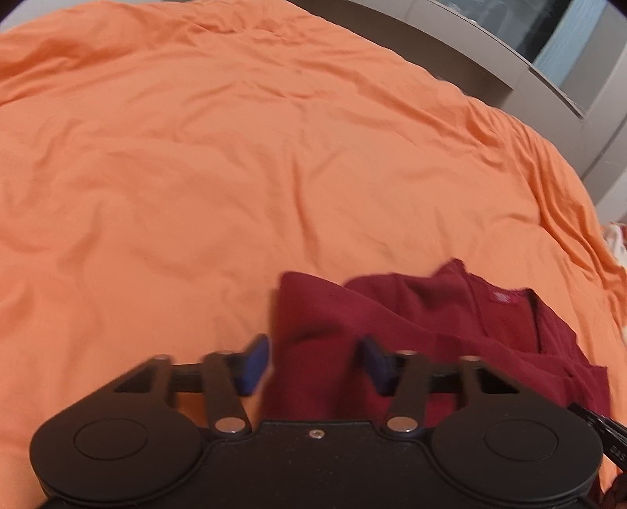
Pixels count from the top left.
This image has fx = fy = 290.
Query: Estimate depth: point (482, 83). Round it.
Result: 123 centimetres.
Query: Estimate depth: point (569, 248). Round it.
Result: 53 centimetres.
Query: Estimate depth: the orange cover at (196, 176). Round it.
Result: 24 centimetres.
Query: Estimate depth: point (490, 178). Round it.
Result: 53 centimetres.
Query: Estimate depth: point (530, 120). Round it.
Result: 114 centimetres.
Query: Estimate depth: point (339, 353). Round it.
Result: 15 centimetres.
